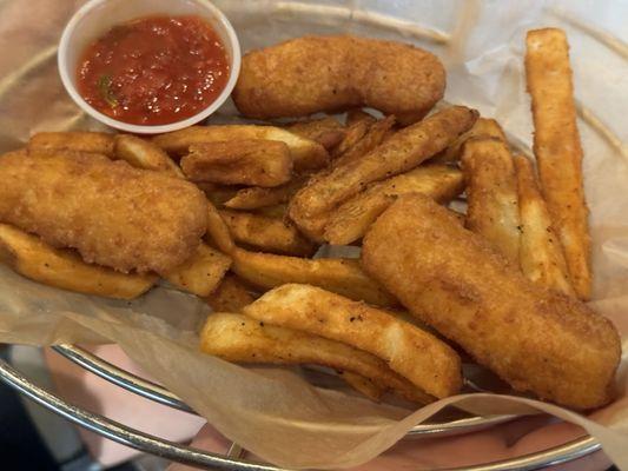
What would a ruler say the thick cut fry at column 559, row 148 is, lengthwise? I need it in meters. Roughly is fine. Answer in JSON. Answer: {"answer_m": 0.09}
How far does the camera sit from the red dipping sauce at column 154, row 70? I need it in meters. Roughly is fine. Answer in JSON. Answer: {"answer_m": 0.38}
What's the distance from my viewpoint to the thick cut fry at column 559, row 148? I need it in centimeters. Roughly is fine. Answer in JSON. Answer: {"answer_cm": 37}
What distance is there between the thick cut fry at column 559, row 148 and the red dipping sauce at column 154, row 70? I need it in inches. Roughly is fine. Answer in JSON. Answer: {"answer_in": 5}
